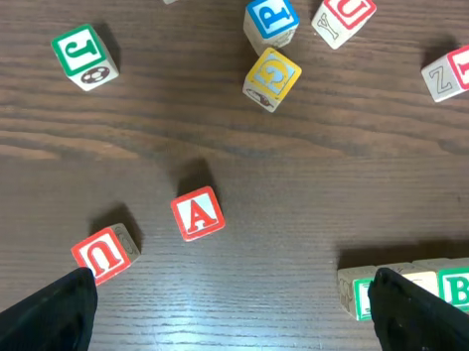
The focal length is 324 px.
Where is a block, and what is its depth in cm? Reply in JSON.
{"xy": [197, 212], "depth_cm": 21.9}
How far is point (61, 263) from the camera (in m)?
0.243
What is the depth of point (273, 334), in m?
0.246
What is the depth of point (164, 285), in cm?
24.5
